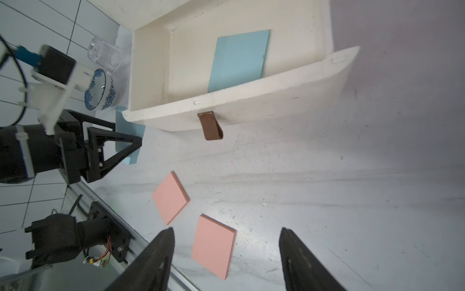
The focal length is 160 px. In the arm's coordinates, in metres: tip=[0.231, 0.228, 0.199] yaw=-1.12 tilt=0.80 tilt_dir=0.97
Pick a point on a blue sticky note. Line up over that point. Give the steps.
Blue sticky note: pixel (241, 50)
Going straight down, the gripper lands at: (279, 203)
Offset right in the picture: about -0.022 m
Offset up in the picture: about 0.191 m
Picture right, in the arm's axes = (cos(yaw), sin(yaw)) = (cos(-1.12), sin(-1.12)) = (0.436, -0.900)
Picture up, in the arm's axes = (-sin(yaw), cos(yaw)) = (0.900, 0.436)
Move = offset right * picture right + offset up * picture up = -0.022 * (0.436, -0.900) + 0.191 * (0.900, 0.436) = (0.162, 0.103) m
Goal = tip + move = (0.231, 0.228) + (0.162, 0.103) = (0.393, 0.331) m
Distance to move = sqrt(0.162^2 + 0.103^2) = 0.192 m
Already lined up (within 0.02 m)? 0.192 >= 0.02, so no
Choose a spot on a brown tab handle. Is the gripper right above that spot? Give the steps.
Brown tab handle: pixel (212, 129)
Going straight down, the gripper lands at: (279, 203)
Offset right in the picture: about -0.050 m
Offset up in the picture: about 0.084 m
Picture right, in the arm's axes = (cos(yaw), sin(yaw)) = (cos(-1.12), sin(-1.12)) = (0.436, -0.900)
Picture up, in the arm's axes = (-sin(yaw), cos(yaw)) = (0.900, 0.436)
Move = offset right * picture right + offset up * picture up = -0.050 * (0.436, -0.900) + 0.084 * (0.900, 0.436) = (0.054, 0.082) m
Goal = tip + move = (0.231, 0.228) + (0.054, 0.082) = (0.285, 0.310) m
Distance to move = sqrt(0.054^2 + 0.082^2) = 0.098 m
Lined up (within 0.02 m)? 0.098 >= 0.02, so no
